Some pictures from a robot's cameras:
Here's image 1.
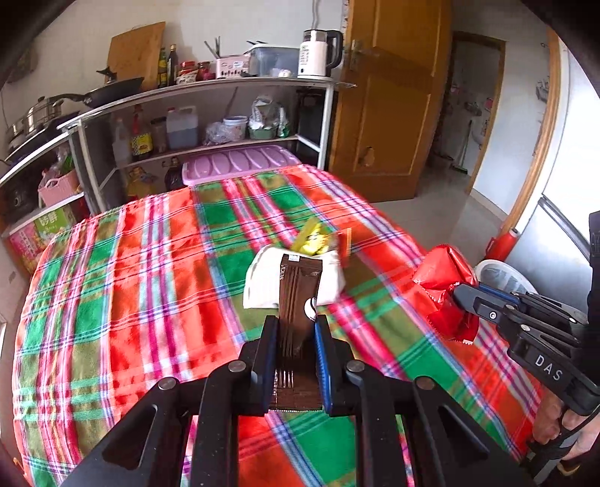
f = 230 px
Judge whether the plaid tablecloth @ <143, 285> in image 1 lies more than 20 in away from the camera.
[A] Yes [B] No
B
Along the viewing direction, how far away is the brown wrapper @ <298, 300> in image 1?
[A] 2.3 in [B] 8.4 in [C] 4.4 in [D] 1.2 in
C
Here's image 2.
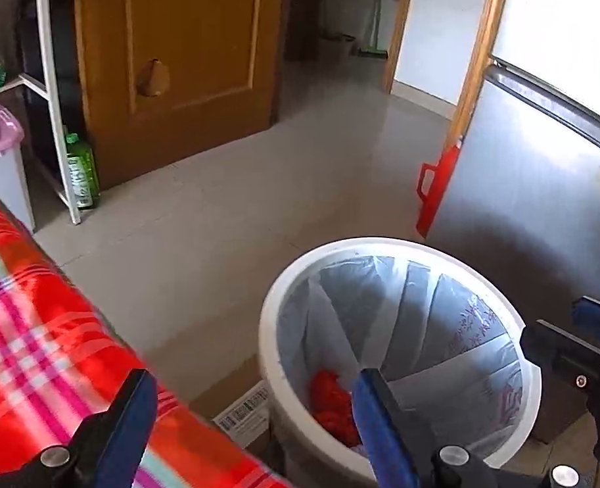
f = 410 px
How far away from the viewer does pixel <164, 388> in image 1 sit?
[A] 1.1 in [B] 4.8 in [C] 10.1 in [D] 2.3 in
D
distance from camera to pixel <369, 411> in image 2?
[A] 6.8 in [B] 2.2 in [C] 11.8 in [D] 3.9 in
D
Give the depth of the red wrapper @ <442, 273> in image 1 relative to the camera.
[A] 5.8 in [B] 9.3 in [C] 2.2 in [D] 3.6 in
A
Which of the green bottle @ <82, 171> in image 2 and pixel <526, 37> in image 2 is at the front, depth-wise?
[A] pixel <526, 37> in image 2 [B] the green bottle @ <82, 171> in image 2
A
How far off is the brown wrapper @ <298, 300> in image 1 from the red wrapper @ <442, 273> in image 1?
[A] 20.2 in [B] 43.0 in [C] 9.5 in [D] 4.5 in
D
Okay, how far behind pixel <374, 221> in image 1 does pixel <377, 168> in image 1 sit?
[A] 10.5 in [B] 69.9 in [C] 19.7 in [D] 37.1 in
D
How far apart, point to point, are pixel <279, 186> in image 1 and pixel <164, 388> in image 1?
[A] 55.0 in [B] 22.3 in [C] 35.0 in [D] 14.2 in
D
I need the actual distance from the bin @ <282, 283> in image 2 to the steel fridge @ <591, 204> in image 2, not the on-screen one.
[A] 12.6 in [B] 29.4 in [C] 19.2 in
C
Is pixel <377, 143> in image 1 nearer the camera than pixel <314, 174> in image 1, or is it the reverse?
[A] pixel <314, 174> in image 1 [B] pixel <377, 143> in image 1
A
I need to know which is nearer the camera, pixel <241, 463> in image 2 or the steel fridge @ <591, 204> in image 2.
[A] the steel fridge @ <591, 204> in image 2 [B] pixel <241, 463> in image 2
B
